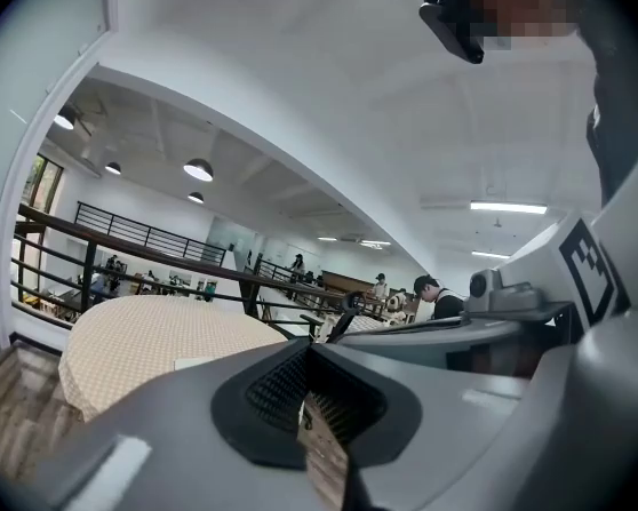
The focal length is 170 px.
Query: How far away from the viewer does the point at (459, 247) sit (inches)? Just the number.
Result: 200.2
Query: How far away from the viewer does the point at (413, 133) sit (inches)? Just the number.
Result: 91.2
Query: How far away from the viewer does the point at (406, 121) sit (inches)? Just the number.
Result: 85.2
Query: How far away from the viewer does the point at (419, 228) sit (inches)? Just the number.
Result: 163.0
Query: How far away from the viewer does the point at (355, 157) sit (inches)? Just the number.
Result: 87.2
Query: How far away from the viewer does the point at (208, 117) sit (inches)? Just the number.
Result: 42.2
